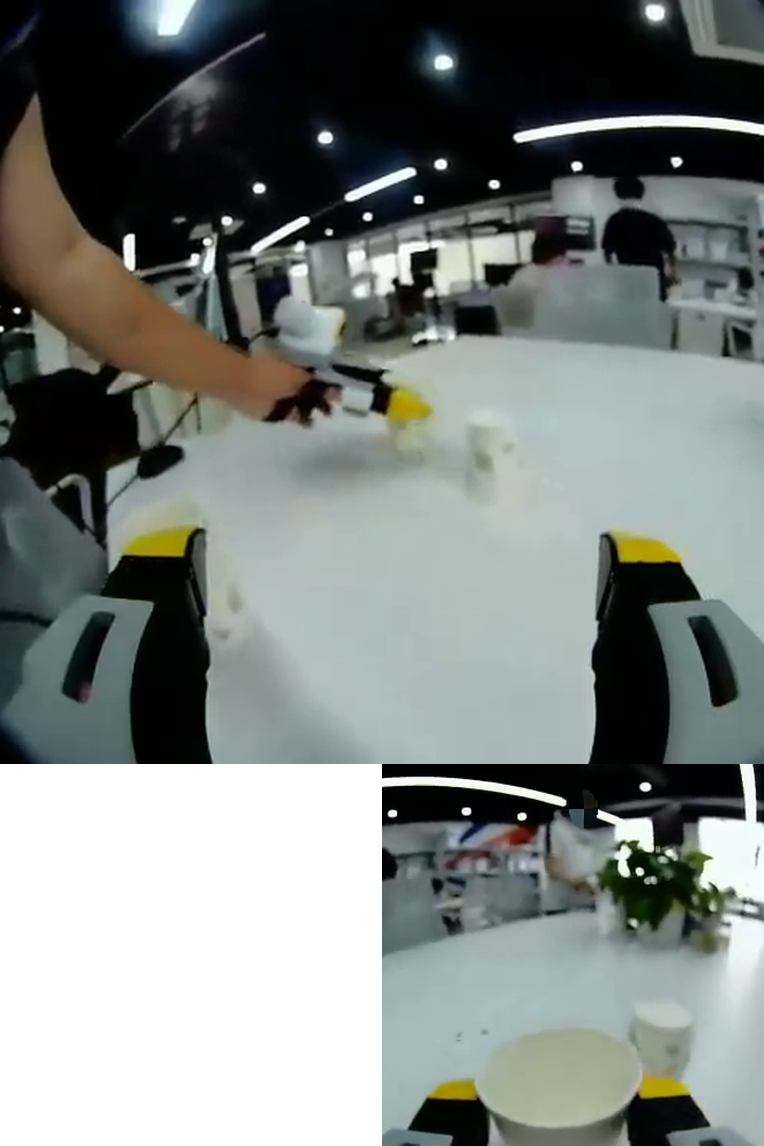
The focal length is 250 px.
From the viewpoint of this photo, pixel [678, 1023] is 16.4 centimetres away.
The real-world distance between pixel [709, 798] and pixel [636, 824] is approximately 229.6 centimetres.
The depth of pixel [636, 824] is 538.1 centimetres.
The picture puts pixel [464, 828] at a depth of 452.1 centimetres.
